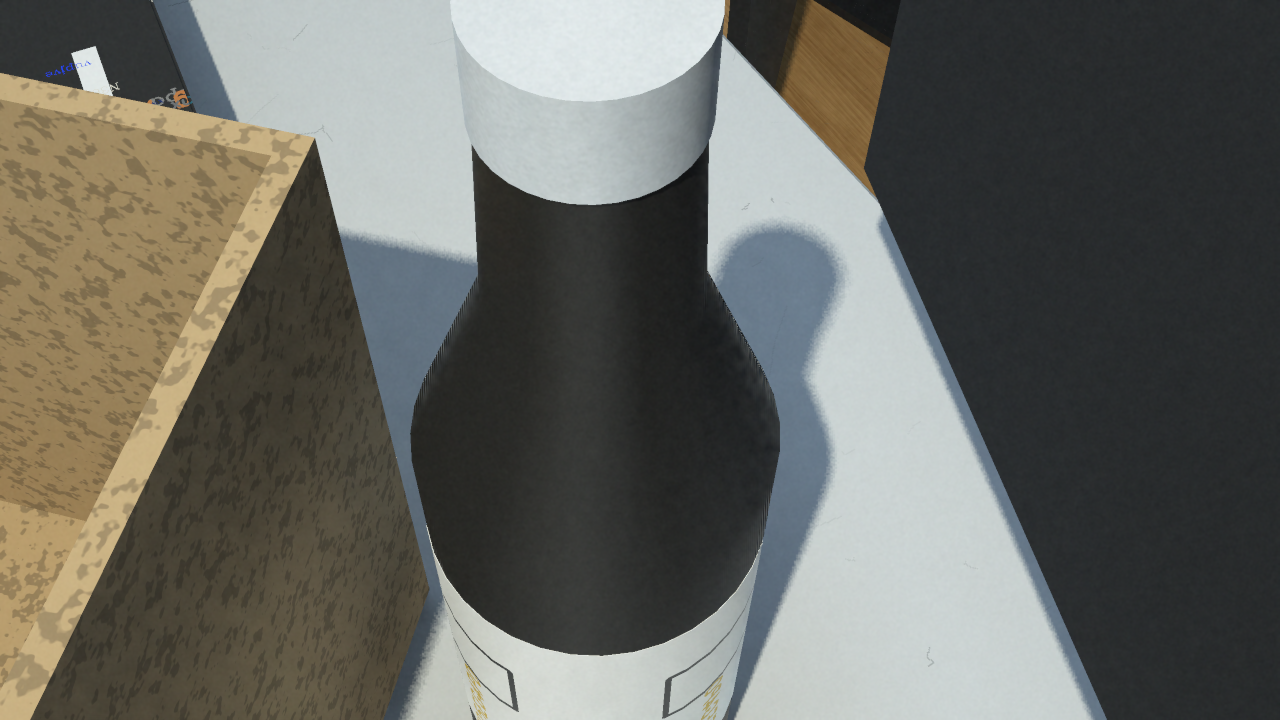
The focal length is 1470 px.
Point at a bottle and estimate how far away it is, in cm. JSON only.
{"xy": [594, 376], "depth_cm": 19.6}
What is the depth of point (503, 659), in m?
0.256
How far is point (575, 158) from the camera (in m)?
0.160
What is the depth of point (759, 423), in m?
0.227
